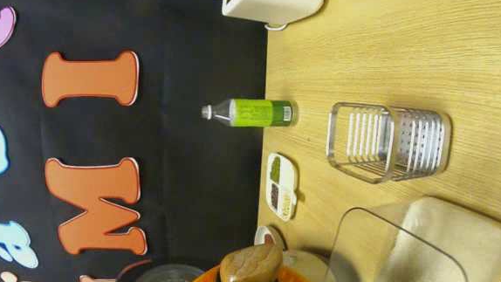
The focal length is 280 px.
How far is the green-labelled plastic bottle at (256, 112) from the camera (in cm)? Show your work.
Real span ≈ 19.5 cm
Edges: (201, 111), (296, 114)
Span in the image = √((296 − 201)² + (114 − 111)²) = 95 px
Depth = focal length × real span ÷ span in the image = 280 × 19.5 ÷ 95 = 57.5 cm
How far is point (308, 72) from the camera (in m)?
0.546
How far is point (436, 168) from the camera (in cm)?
23.4
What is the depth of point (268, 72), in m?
0.770
